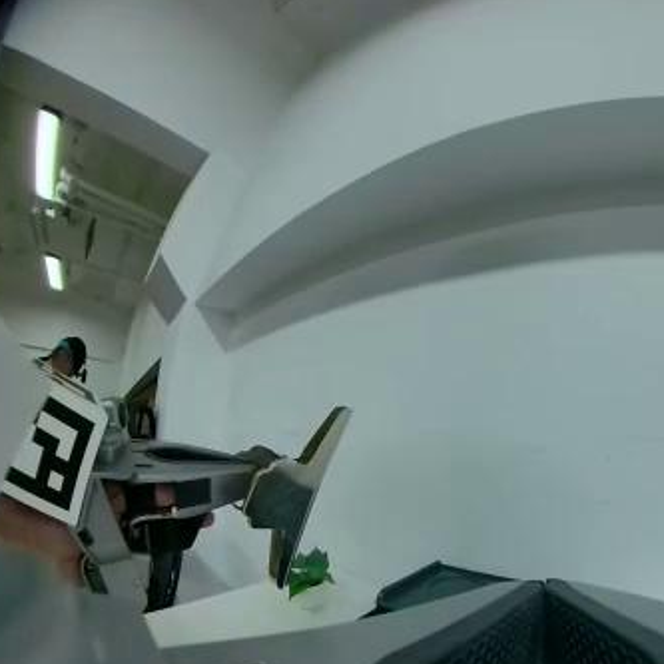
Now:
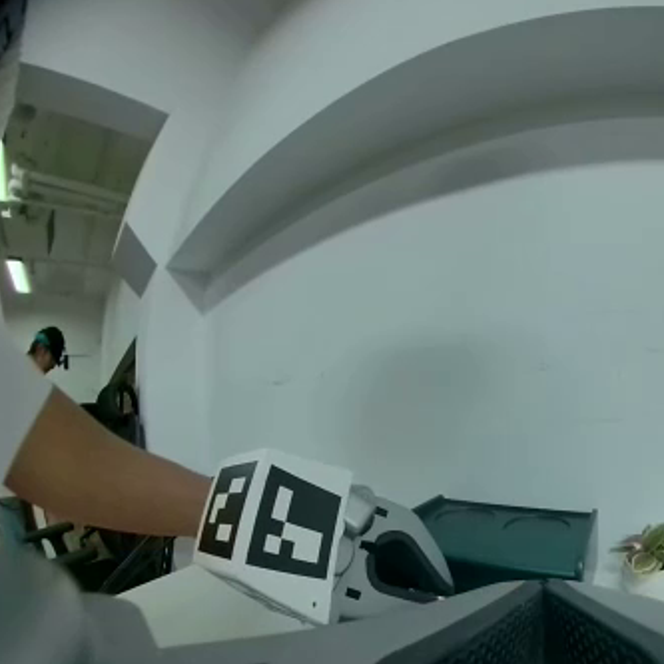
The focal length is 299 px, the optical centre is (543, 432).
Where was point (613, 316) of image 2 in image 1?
[607, 405]
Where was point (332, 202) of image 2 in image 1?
[356, 268]
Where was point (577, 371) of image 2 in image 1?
[572, 456]
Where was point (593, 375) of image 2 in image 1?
[586, 460]
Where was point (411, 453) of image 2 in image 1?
[415, 517]
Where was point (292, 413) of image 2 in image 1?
hidden
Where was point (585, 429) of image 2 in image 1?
[577, 510]
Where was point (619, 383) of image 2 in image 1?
[610, 469]
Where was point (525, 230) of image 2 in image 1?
[530, 318]
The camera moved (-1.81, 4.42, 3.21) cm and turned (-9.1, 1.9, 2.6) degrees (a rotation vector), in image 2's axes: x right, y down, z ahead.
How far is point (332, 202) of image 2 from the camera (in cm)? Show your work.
Match in image 1: (356, 268)
Lens distortion: too large to triangulate
Estimated depth ≈ 45.9 cm
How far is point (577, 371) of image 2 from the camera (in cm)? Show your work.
Match in image 1: (572, 456)
Lens distortion: small
Corrected for the turn = (572, 456) rotated by (9.1, -1.9, -2.6) degrees = (562, 407)
Parallax in y = 407 - 371 = 36 px
Pixels from centre = 407 - 432 = -25 px
Depth = (focal length * move down - pixels from centre * move ahead) / parallax = (299 * 4.42 - (-25) * 3.21) / 36 = (1321.58 - (-80.25)) / 36 = 1401.83 / 36 = 38.9 cm
